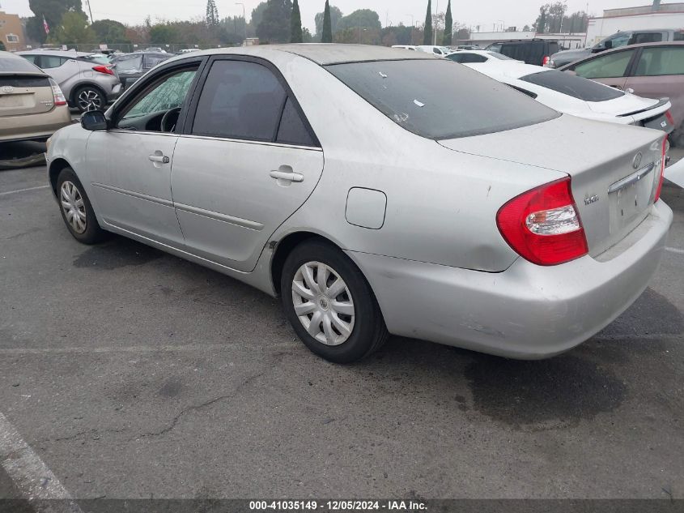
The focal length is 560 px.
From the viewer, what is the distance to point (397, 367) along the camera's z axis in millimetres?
3006

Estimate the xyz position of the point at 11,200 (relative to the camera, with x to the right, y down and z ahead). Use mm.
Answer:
(-3796, -642, 6449)

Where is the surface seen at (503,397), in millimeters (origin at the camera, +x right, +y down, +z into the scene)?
(779, 681, 2713)

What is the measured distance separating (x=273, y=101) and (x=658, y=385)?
96.7 inches

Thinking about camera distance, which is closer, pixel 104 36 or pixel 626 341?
pixel 626 341

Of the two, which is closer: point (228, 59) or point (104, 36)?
point (228, 59)

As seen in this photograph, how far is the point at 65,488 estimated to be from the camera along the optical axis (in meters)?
2.19

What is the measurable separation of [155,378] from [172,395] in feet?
0.69

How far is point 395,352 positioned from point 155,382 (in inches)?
51.0

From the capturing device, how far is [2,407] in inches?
106

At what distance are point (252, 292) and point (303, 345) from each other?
855mm

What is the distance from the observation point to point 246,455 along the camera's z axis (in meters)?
2.36

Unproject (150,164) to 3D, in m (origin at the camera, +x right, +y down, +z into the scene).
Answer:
(-1.24, -0.60, 3.66)

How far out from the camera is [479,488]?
2168mm

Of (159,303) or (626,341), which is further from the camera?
(159,303)

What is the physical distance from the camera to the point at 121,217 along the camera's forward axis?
4.15 m

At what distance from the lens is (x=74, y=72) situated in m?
13.0

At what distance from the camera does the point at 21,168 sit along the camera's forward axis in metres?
8.16

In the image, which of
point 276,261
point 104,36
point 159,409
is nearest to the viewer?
point 159,409

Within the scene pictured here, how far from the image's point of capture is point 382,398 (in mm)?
2734

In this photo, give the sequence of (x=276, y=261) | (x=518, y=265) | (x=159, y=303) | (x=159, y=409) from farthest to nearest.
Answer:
(x=159, y=303), (x=276, y=261), (x=159, y=409), (x=518, y=265)

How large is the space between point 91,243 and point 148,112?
140 centimetres

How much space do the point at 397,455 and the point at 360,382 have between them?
58 centimetres
